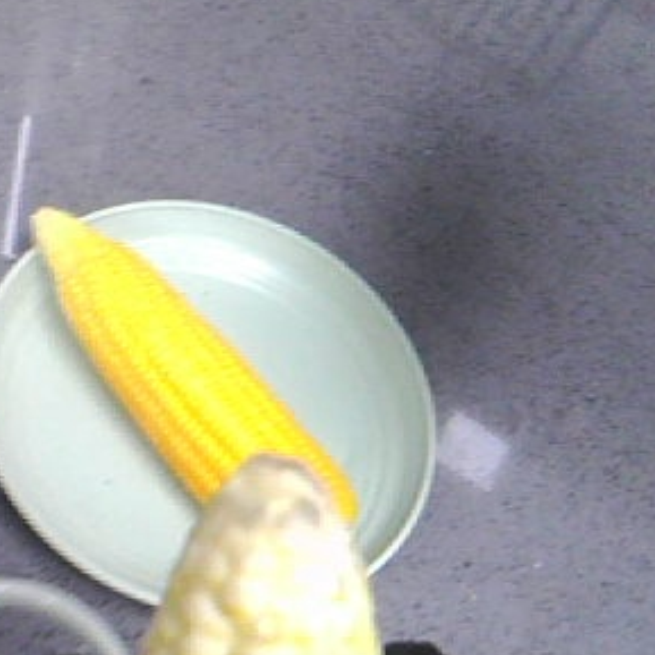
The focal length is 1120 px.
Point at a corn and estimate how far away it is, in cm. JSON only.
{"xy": [184, 384], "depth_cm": 42.8}
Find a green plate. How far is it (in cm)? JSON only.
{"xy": [73, 463], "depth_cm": 44.0}
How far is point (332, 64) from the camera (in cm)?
62.0
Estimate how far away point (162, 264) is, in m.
0.491
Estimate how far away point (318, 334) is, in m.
0.503
